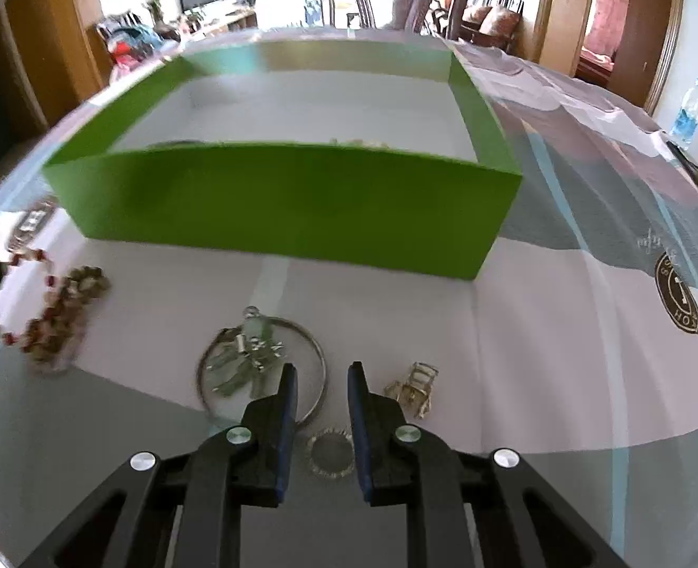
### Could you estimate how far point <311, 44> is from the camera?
0.239 m

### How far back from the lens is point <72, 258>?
0.177 m

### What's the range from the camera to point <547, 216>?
0.210 m

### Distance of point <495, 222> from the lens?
0.135 m

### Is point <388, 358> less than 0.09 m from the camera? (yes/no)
no

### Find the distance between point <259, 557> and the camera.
0.093 m

